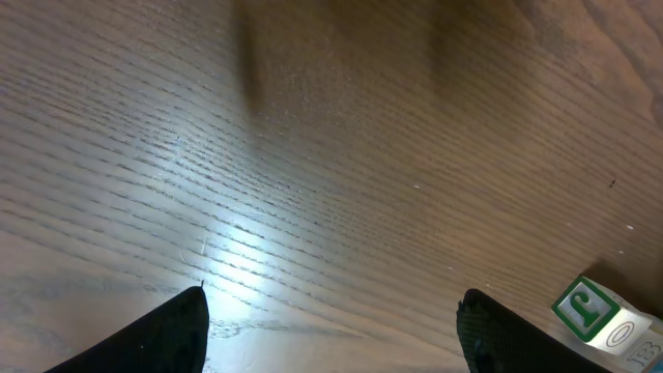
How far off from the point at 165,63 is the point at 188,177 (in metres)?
0.048

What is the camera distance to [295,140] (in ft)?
0.495

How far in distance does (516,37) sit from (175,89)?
148 mm

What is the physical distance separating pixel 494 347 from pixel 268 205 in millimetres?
113

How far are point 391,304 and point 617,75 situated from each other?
6.53 inches

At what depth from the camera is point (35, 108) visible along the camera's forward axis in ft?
0.427

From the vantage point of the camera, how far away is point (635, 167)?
0.186m

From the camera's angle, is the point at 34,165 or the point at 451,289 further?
the point at 451,289

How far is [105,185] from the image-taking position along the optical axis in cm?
14.6

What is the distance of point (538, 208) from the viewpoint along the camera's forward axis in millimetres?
186

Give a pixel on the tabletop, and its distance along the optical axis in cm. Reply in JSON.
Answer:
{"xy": [310, 155], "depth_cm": 15.5}

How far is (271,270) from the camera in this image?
0.176 m

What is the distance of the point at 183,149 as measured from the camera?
145mm

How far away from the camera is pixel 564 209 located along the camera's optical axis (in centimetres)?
19.0

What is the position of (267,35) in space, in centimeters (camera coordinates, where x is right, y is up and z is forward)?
(-2.7, 6.0, 13.3)

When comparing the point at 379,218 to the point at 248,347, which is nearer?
the point at 379,218

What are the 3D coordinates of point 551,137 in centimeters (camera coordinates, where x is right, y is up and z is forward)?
(11.1, 2.6, 17.0)
